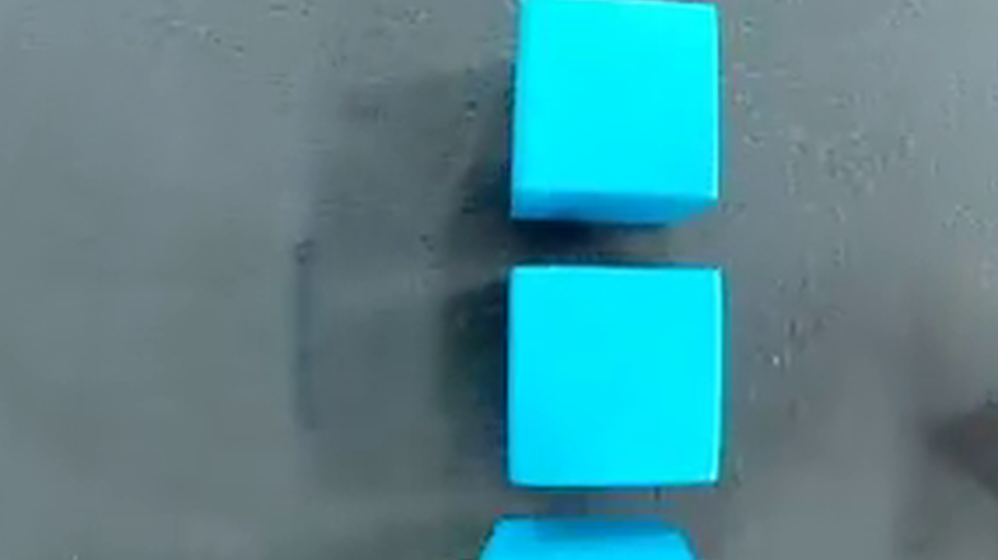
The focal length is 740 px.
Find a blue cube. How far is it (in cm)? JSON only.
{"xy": [614, 134], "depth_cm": 10.2}
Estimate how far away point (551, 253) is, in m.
0.130
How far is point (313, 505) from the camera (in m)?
0.123
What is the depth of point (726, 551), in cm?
13.1
